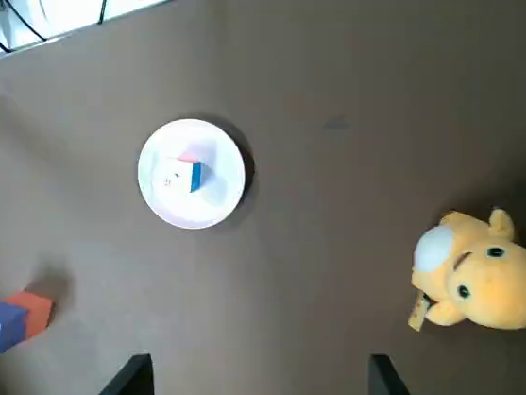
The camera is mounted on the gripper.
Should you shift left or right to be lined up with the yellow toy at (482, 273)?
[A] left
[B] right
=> [B]
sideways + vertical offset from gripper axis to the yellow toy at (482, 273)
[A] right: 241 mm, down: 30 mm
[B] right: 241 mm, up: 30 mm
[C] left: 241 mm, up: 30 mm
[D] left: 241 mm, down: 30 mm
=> [A]
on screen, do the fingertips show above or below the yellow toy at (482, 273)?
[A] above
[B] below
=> [B]
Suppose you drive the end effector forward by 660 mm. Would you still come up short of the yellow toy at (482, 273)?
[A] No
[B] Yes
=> [A]
